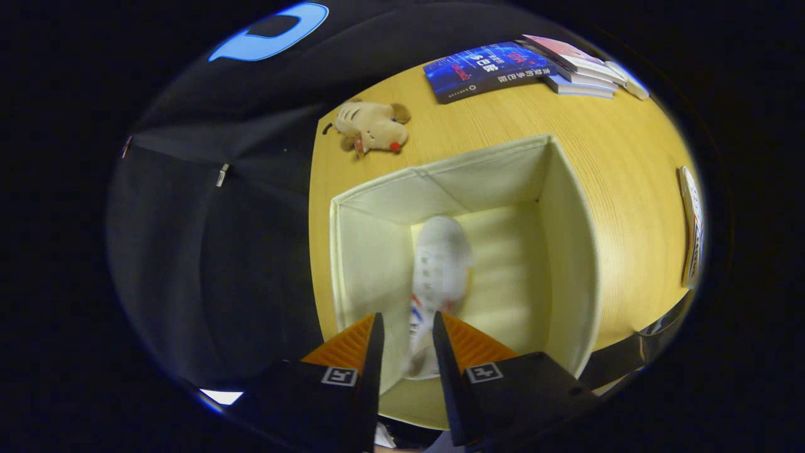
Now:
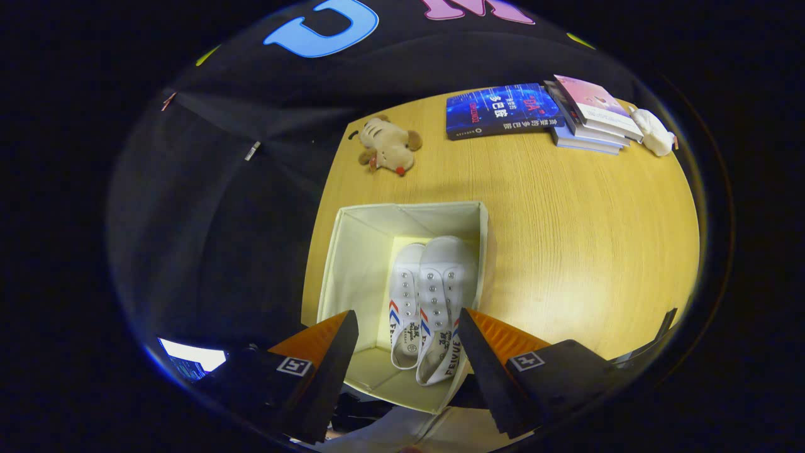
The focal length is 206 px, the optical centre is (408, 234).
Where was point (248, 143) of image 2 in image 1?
[216, 167]
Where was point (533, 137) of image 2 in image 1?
[531, 88]
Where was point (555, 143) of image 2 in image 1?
[555, 91]
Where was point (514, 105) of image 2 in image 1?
[500, 60]
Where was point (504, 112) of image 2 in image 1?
[494, 66]
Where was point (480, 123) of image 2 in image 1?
[472, 80]
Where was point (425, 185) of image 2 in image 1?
[430, 156]
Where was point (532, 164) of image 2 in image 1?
[544, 113]
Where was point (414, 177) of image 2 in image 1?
[413, 152]
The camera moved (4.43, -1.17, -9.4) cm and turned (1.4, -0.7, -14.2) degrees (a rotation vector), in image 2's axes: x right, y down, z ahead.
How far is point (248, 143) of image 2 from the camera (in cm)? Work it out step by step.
Same point in image 1: (216, 167)
Lens distortion: too large to triangulate
Depth ≈ 62.5 cm
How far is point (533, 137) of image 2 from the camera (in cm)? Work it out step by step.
Same point in image 1: (531, 88)
Lens distortion: too large to triangulate
Depth ≈ 34.1 cm
